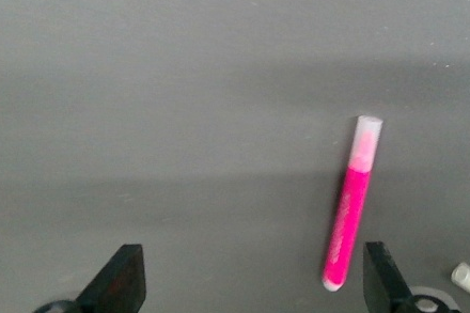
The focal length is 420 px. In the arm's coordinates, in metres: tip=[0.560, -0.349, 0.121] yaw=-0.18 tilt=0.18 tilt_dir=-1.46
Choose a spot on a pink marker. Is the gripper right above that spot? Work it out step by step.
Pink marker: at (369, 127)
Where the gripper would land: (255, 160)
Offset right in the picture ≈ 0.076 m
Offset up in the picture ≈ 0.022 m
Picture right, in the arm's axes = (cos(yaw), sin(yaw)) = (cos(-0.18), sin(-0.18)) = (0.984, -0.179)
Picture up, in the arm's axes = (-sin(yaw), cos(yaw)) = (0.179, 0.984)
Move = offset right × picture right + offset up × picture up = 0.076 × (0.984, -0.179) + 0.022 × (0.179, 0.984) = (0.079, 0.008) m
Goal = tip + move = (0.560, -0.349) + (0.079, 0.008) = (0.639, -0.341) m
Length of the move = √(0.079² + 0.008²) = 0.079 m
Lined up (within 0.02 m)? 0.079 ≥ 0.02, so no
